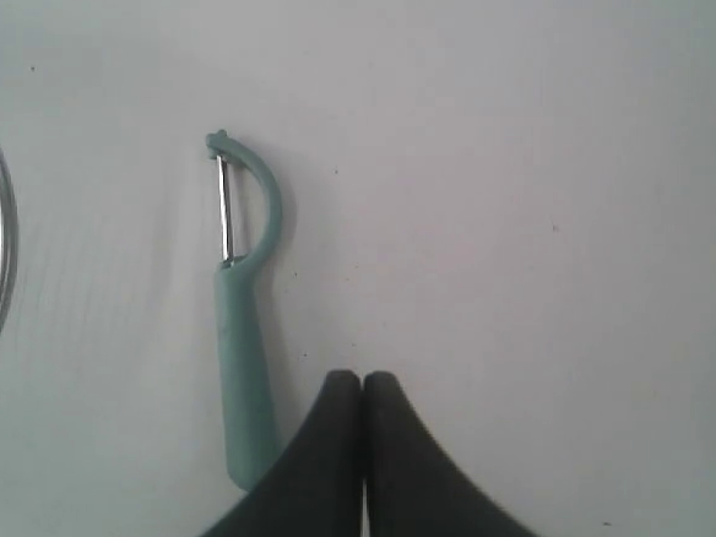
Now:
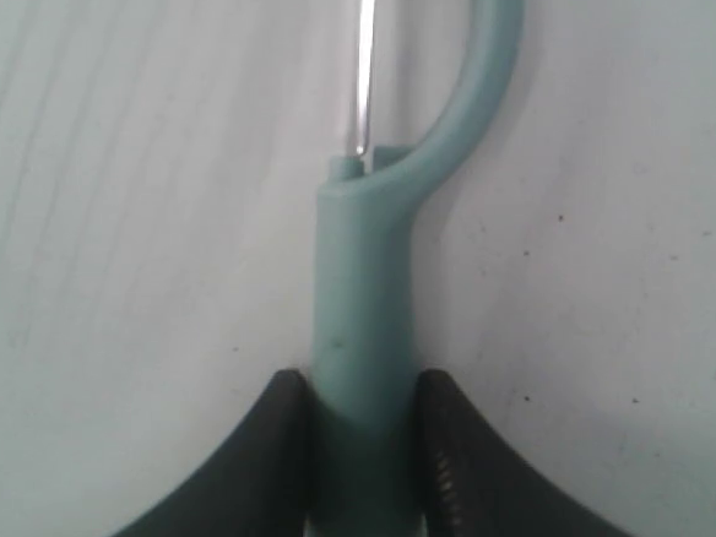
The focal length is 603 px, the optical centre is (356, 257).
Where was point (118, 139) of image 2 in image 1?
[104, 290]
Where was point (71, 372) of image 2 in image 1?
[100, 392]
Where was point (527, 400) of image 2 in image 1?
[305, 355]
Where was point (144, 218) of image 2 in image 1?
[120, 319]
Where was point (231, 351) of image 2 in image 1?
[166, 366]
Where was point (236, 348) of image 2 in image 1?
[168, 365]
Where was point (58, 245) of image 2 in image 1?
[87, 339]
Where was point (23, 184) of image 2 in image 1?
[70, 317]
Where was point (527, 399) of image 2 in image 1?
[305, 355]
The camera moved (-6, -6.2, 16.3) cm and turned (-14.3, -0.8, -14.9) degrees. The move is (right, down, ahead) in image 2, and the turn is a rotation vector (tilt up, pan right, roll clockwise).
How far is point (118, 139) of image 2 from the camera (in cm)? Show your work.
Same point in image 1: (104, 290)
Lens distortion: small
With the camera's turn undone = (104, 290) rotated by (14.3, 0.8, 14.9) degrees = (126, 73)
Disparity in y = 73 − 139 = -66 px
Pixels from centre = 73 − 257 = -184 px
Depth = (focal length × move down − pixels from centre × move ahead) / disparity = (603 × (-6.2) − (-184) × 16.3) / (-66) = (-3738.6 − (-2999.2)) / (-66) = -739.4 / (-66) = 11.2 cm
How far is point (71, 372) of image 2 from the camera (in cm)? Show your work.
Same point in image 1: (100, 392)
Lens distortion: small
With the camera's turn undone = (100, 392) rotated by (14.3, 0.8, 14.9) degrees = (106, 173)
Disparity in y = 173 − 372 = -199 px
Pixels from centre = 173 − 257 = -84 px
Depth = (focal length × move down − pixels from centre × move ahead) / disparity = (603 × (-6.2) − (-84) × 16.3) / (-199) = (-3738.6 − (-1369.2)) / (-199) = -2369.4 / (-199) = 11.9 cm
